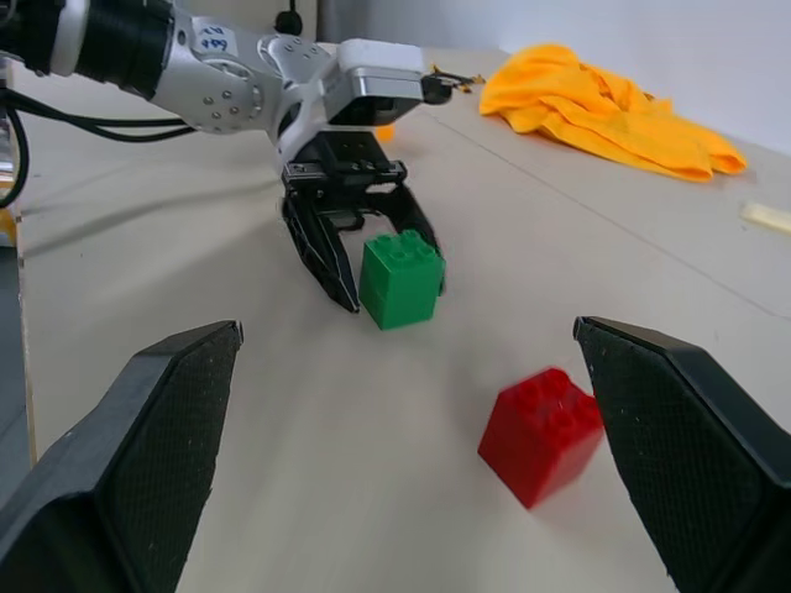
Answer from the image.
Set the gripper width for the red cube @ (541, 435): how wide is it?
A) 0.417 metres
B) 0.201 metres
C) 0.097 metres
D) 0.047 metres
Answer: D
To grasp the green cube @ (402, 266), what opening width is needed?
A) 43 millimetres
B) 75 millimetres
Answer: A
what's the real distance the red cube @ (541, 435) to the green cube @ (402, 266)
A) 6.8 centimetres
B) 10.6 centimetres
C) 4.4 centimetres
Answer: B
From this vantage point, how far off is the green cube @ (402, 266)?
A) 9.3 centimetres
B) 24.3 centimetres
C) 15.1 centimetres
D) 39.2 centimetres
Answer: B
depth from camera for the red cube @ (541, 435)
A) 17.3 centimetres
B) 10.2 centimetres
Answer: A
